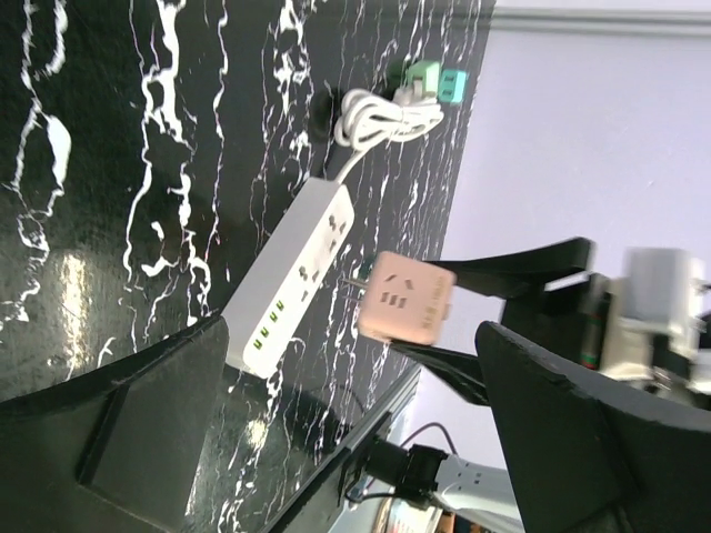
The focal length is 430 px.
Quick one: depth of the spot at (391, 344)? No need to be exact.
It's 0.31 m away.
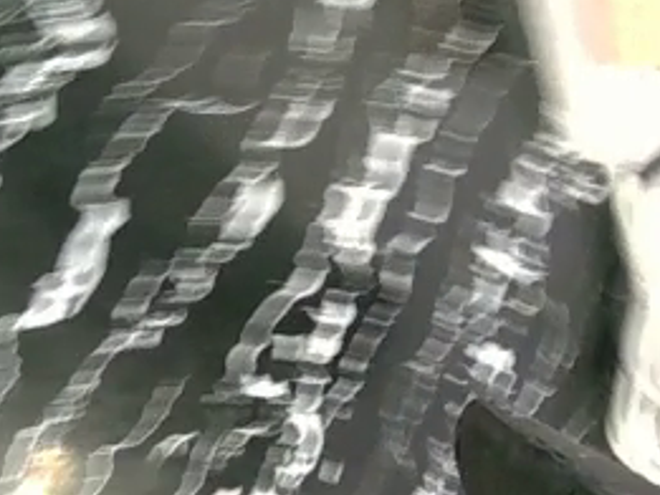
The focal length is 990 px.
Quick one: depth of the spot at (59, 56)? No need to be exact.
It's 0.33 m away.
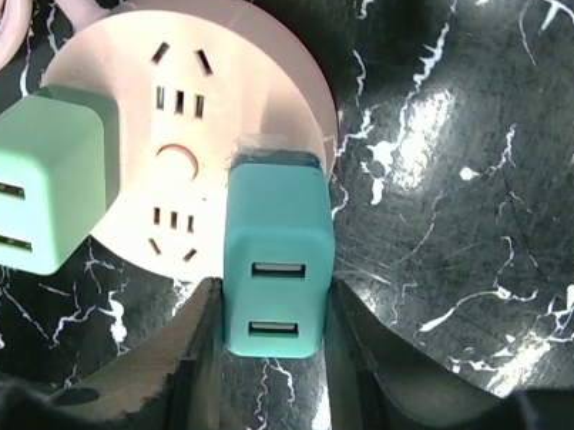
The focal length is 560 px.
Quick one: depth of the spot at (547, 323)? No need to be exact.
It's 0.23 m away.
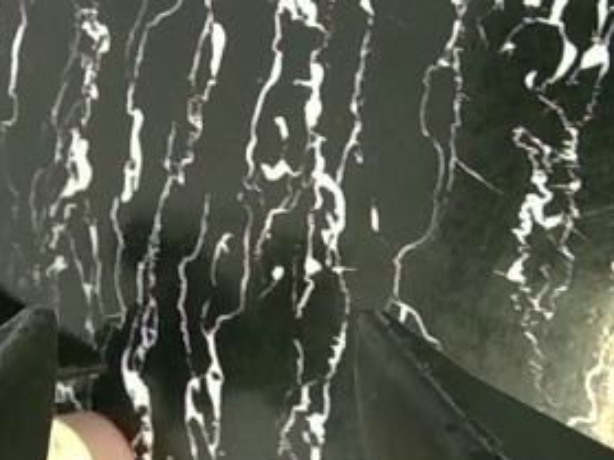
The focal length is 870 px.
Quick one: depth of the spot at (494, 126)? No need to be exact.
It's 0.34 m away.
